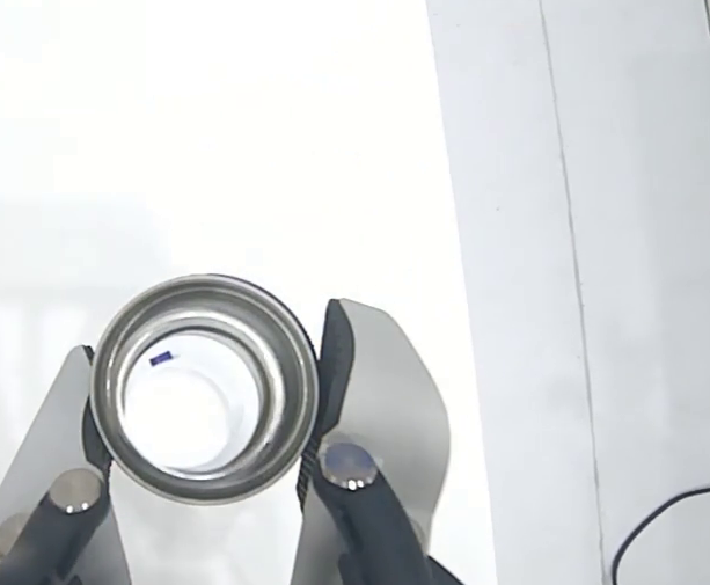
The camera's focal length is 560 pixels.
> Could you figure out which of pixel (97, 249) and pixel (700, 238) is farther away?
That would be pixel (700, 238).
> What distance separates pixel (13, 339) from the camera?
It's about 186 millimetres away.
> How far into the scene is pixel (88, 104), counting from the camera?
198 millimetres.
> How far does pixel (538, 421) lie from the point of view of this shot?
Maybe 908 millimetres.
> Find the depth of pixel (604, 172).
Depth: 984 millimetres.
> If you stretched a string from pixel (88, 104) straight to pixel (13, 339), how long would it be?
Around 94 millimetres, point to point.
